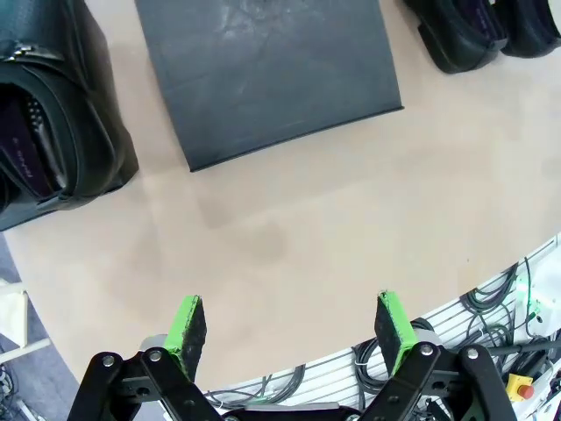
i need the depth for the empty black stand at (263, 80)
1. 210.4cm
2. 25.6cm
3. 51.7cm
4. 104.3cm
2
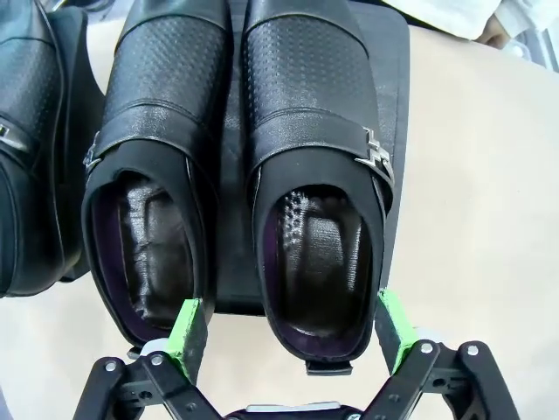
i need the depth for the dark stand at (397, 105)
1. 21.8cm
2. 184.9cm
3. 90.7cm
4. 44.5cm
1
